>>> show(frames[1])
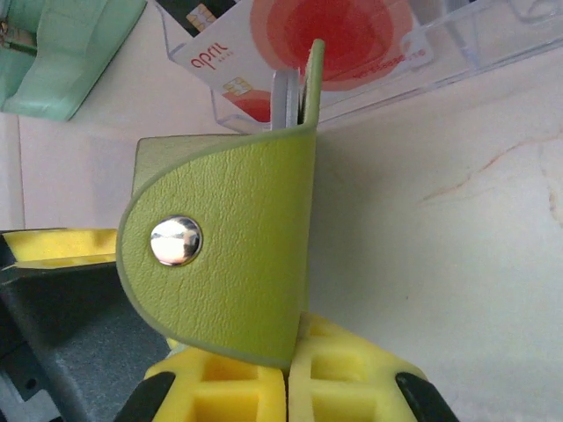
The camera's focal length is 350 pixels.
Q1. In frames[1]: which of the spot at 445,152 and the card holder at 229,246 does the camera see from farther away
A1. That would be the spot at 445,152.

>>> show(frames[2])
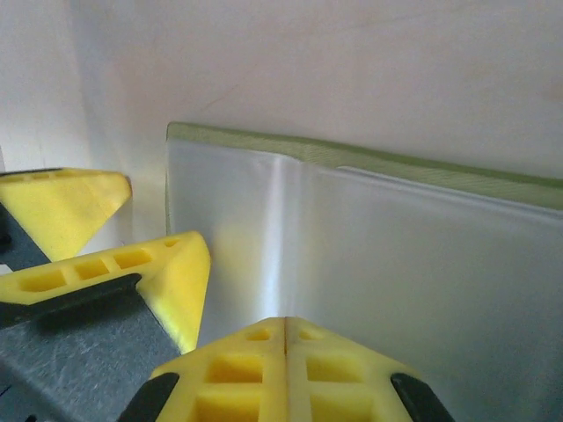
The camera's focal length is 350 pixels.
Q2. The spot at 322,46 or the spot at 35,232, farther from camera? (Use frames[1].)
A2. That's the spot at 35,232.

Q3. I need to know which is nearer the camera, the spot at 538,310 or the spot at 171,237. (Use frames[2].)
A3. The spot at 538,310 is nearer.

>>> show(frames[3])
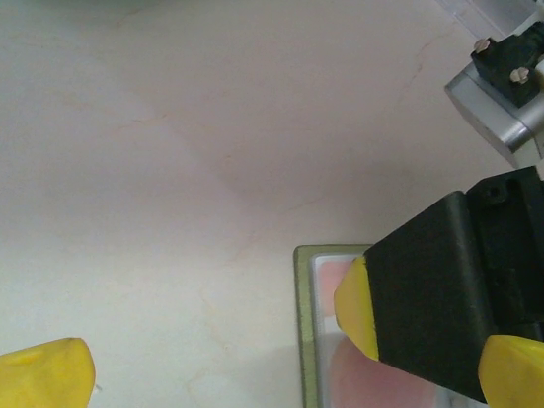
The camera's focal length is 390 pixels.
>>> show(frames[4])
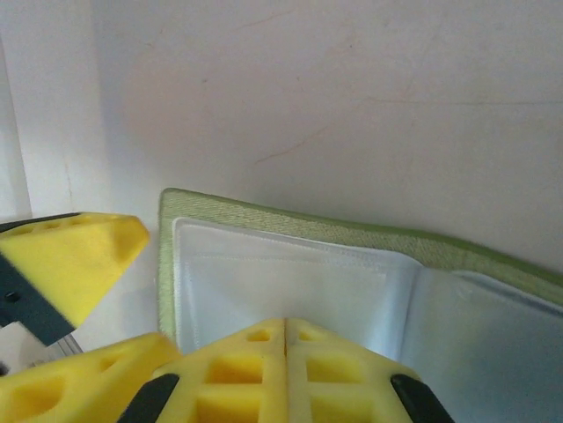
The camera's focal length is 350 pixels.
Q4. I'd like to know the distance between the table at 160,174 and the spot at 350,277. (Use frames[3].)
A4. Best guess: 11.9 cm.

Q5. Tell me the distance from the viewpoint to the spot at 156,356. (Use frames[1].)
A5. About 11.6 cm.

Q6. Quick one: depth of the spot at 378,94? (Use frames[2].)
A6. The camera is 8.7 cm from the spot at 378,94.

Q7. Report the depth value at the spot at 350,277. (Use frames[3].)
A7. Roughly 14.0 cm.

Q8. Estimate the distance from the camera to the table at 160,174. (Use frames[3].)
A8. It's 20.7 cm away.

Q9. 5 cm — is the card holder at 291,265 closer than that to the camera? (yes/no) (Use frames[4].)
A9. no

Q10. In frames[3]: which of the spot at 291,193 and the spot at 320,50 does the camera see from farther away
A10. The spot at 320,50, I'd say.

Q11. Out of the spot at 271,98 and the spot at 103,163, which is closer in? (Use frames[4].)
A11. Going with the spot at 271,98.

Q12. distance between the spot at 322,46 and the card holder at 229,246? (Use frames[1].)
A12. Estimated: 5.4 cm.

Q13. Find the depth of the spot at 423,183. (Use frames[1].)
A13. Around 12.3 cm.

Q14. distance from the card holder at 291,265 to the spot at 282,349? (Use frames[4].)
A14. Roughly 5.1 cm.

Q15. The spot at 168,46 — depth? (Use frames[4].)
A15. The spot at 168,46 sits about 16.0 cm away.

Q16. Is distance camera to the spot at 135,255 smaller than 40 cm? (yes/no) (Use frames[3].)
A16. yes

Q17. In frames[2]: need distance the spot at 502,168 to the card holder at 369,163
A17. Estimated: 3.1 cm.

